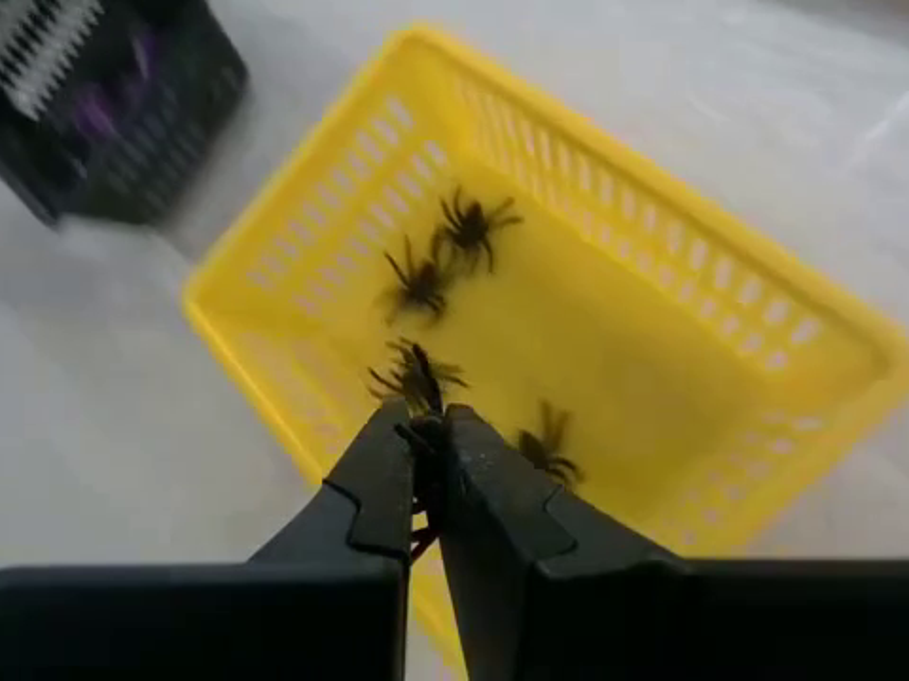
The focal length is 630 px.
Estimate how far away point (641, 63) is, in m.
0.21
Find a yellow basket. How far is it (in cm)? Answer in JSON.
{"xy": [762, 322], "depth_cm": 14.9}
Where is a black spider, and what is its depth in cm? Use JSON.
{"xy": [413, 377], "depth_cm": 21.3}
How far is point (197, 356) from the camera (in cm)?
26.5
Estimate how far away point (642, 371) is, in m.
0.18
